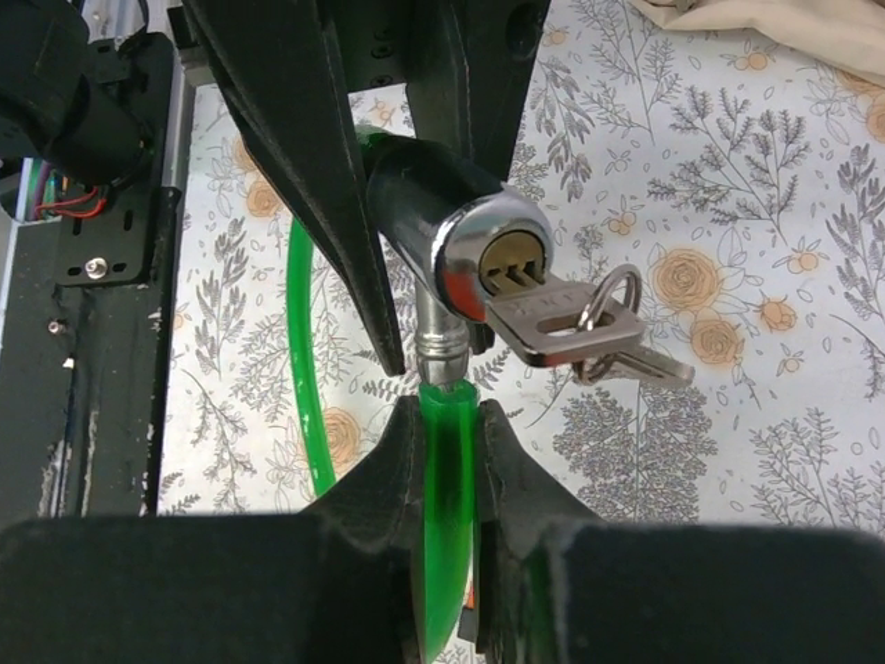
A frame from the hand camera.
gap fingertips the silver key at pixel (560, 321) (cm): 6.9
